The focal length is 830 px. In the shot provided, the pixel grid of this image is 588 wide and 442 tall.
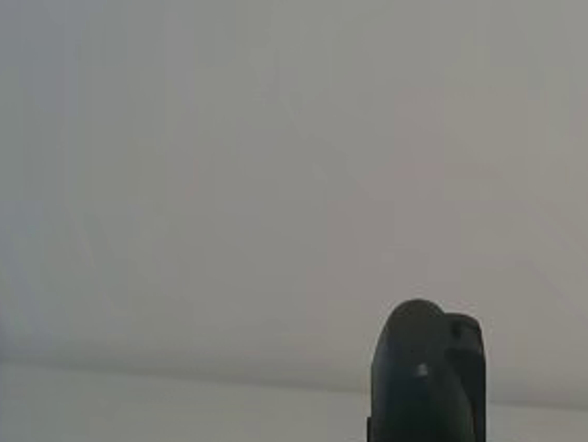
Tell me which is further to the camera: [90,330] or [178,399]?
[90,330]

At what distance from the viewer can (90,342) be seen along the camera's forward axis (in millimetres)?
746

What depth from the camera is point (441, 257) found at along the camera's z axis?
0.565 m

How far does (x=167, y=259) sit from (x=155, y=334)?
2.89 inches

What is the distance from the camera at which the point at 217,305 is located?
668 mm

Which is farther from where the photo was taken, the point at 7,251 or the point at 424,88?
the point at 7,251

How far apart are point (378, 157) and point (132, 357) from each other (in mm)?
302

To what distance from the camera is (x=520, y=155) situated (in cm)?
51.8

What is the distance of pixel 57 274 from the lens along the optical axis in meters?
0.739

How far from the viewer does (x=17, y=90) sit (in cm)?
69.7

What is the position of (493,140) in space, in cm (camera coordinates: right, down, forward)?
(12.8, -5.1, 52.4)

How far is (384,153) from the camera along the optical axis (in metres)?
0.562

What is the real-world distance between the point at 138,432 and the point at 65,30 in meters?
0.305

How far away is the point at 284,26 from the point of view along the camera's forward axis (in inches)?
22.42

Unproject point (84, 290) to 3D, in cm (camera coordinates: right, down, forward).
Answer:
(-17.8, 6.1, 73.1)

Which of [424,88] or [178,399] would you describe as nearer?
[424,88]

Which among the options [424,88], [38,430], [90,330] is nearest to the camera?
[424,88]

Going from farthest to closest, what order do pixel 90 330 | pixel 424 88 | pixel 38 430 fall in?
pixel 90 330
pixel 38 430
pixel 424 88

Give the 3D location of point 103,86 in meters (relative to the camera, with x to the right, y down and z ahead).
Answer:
(-0.142, -0.100, 0.656)

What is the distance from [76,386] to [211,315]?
13.6cm

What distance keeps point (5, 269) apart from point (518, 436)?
0.486 meters

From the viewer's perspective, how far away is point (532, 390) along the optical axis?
0.561m

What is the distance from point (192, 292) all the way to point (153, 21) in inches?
8.20
